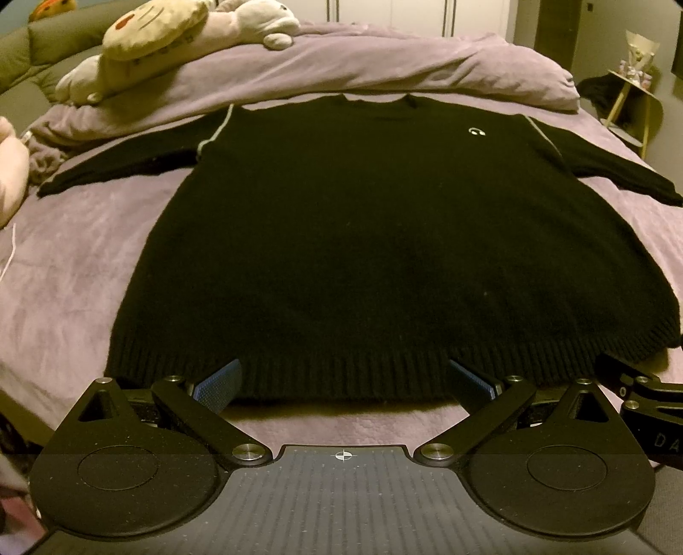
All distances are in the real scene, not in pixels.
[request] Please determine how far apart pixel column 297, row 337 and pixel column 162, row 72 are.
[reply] Approximately 77.6 cm.
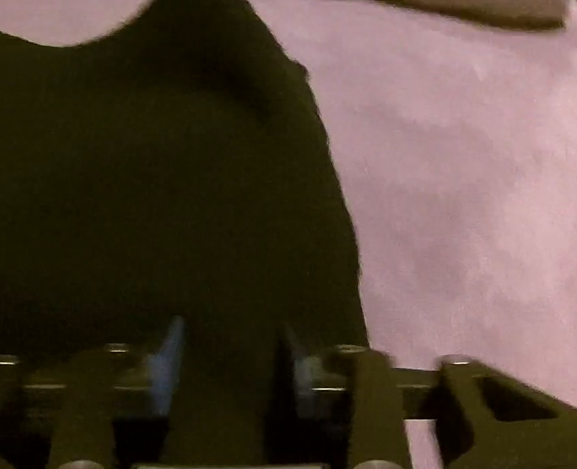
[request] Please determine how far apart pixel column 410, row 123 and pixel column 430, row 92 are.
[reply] Approximately 5.0 cm.
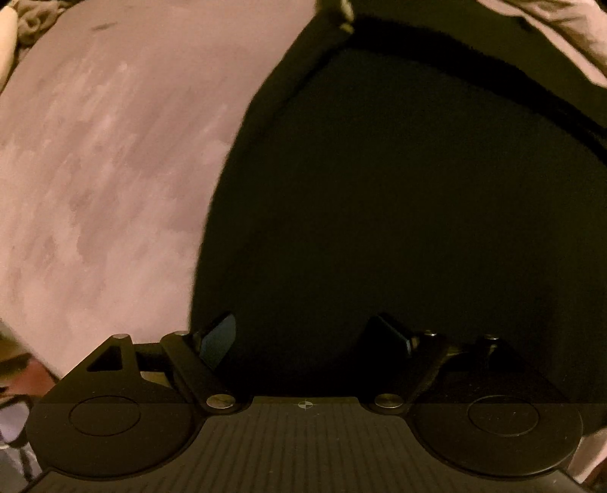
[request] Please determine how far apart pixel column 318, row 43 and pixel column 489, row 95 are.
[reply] Approximately 15.8 cm.
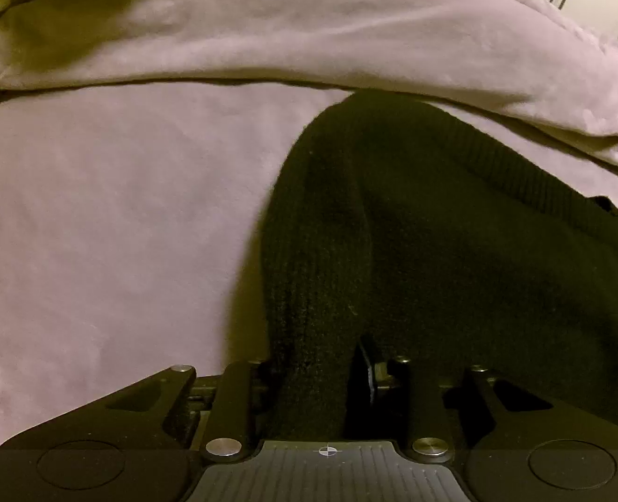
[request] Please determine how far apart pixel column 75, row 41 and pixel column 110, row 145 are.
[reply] Approximately 16.9 cm.
